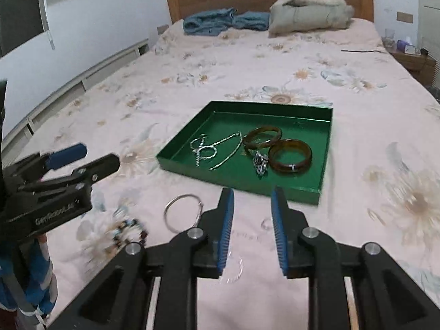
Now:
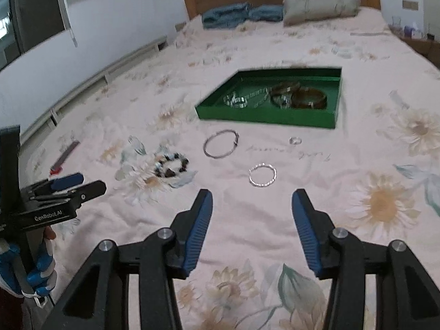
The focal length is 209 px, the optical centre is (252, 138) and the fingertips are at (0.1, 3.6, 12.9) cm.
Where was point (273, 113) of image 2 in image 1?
[246, 176]
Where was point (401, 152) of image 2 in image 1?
[394, 244]
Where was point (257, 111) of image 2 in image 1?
[226, 170]
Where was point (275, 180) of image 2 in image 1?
[240, 277]
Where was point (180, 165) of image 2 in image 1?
[139, 235]
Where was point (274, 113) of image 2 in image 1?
[246, 176]
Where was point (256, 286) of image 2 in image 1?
out of view
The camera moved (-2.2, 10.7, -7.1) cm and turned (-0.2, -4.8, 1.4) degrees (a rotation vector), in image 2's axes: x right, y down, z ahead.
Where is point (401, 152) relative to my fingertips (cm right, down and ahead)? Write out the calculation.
Same point in image 1: (394, 244)
Lens distortion: too large to triangulate
Depth by eye ≈ 25.0 cm
Right of the camera ≈ 22.1 cm
Down from the camera ≈ 2.1 cm
Offset = (right, down, depth) - fingertips = (22.1, 2.1, 25.0) - (0.1, 3.6, 12.9) = (22.0, -1.5, 12.1) cm
Is that point where the fingertips would close? no
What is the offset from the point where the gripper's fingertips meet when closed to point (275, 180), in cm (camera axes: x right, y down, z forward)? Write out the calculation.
Same point in image 1: (240, 277)
Lens distortion: too large to triangulate
Depth by eye ≈ 27.8 cm
Right of the camera = (x - centre x) · depth / focal length = (275 - 252) · 27.8 / 209 = 3.1 cm
Down from the camera = (y - centre y) · depth / focal length = (180 - 138) · 27.8 / 209 = 5.6 cm
Offset = (right, down, depth) - fingertips = (3.1, 5.6, 27.8) - (0.1, 3.6, 12.9) = (3.0, 2.0, 14.9) cm
Is that point where the fingertips would close? no
